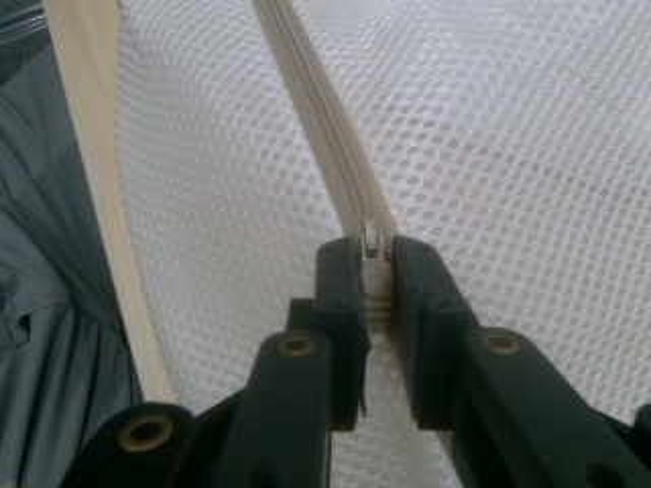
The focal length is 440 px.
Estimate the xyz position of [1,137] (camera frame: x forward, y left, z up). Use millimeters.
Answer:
(264, 192, 63)

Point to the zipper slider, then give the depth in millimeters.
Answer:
(371,245), 110 millimeters

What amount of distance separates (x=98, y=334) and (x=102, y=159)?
0.108 metres

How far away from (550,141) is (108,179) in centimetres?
17.0

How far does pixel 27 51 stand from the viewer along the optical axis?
3.465ft

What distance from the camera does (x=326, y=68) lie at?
0.160 metres

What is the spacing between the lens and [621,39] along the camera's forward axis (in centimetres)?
15.5

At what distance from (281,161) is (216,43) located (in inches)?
2.48

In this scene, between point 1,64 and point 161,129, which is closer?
point 161,129

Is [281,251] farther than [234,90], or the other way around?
[234,90]

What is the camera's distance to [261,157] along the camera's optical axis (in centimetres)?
13.2

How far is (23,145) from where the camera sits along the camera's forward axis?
262 millimetres

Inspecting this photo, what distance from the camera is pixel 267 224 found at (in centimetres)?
12.2

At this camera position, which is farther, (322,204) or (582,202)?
(582,202)

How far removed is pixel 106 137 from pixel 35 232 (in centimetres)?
10.0

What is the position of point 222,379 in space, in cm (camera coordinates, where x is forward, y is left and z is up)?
(11.7, 2.7, -3.6)

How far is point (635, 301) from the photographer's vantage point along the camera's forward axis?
14.0 cm

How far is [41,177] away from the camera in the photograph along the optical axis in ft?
0.846
